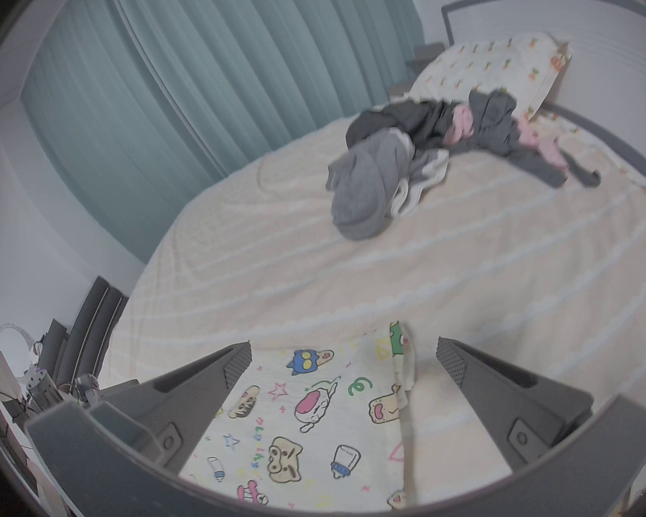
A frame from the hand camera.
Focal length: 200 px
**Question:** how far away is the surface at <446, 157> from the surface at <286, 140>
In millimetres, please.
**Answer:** It's about 1221 mm.

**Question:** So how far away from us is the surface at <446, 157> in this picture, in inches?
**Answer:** Approximately 13 in.

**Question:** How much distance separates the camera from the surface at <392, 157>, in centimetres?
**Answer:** Around 29 cm.

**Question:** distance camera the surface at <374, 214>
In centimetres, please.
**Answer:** About 30 cm.

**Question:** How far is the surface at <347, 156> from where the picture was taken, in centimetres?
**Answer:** It's 44 cm away.

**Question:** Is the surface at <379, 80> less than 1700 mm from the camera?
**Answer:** yes

